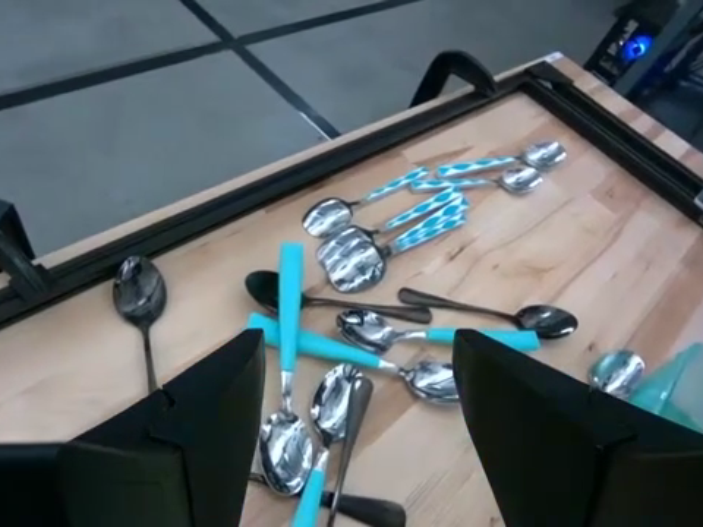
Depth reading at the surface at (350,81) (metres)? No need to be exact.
~2.1 m
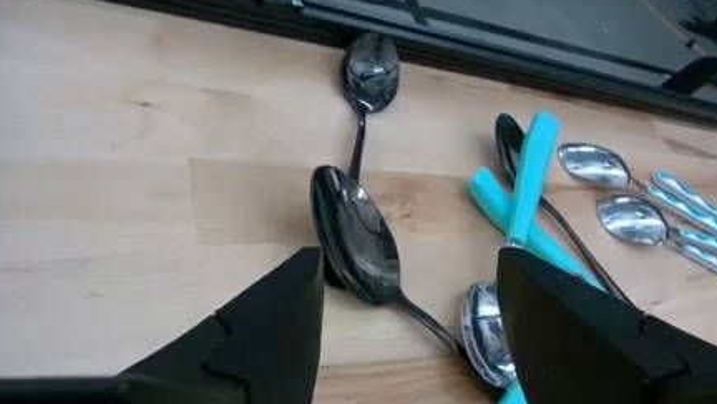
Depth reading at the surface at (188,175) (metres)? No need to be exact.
~0.2 m
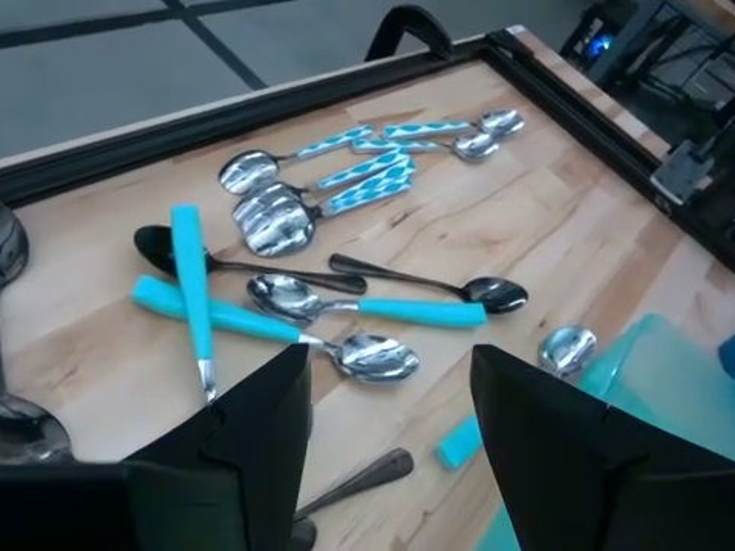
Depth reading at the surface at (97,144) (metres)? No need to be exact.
~0.4 m
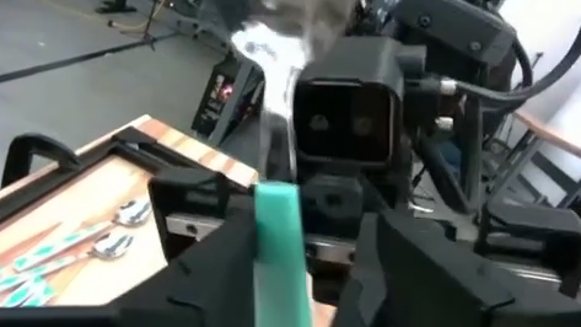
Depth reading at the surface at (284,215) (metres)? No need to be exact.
~0.1 m
